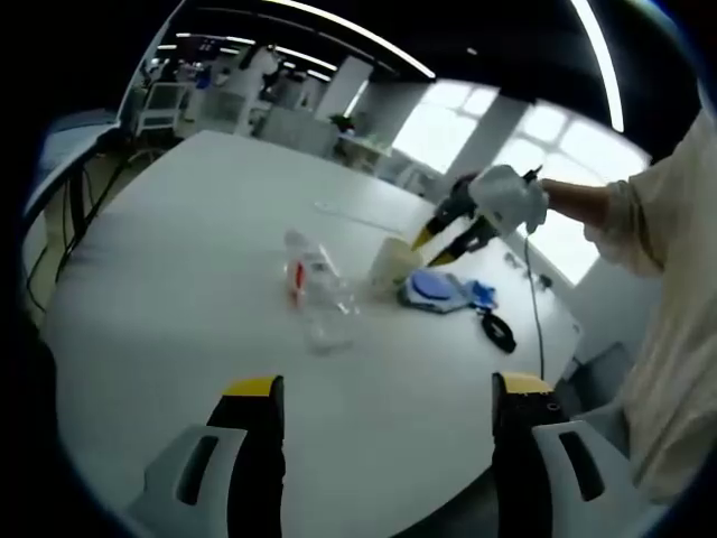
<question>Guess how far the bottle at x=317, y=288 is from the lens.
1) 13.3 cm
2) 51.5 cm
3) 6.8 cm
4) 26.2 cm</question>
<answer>4)</answer>
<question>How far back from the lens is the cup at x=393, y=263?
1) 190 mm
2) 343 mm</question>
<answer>2)</answer>
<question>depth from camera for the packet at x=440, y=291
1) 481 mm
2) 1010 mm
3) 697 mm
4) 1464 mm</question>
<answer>1)</answer>
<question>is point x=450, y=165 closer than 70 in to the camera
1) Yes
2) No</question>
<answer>2)</answer>
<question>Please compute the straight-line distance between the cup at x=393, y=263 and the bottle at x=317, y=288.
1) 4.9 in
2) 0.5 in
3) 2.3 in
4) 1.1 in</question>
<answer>1)</answer>
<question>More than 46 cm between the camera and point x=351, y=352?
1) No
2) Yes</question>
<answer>1)</answer>
